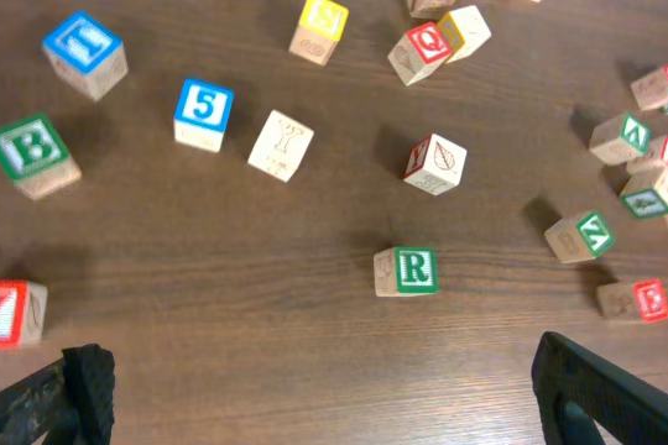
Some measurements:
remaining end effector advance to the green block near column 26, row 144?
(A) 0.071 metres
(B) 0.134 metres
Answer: B
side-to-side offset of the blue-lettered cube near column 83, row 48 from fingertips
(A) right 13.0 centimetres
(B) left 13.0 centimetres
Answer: B
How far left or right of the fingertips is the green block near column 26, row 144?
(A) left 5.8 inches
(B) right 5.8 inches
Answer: A
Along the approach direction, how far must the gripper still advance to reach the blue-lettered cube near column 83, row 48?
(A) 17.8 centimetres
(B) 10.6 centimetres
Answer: A
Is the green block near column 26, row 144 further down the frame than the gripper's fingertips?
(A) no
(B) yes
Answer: A
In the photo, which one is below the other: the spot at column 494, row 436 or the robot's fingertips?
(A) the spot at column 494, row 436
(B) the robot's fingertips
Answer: A
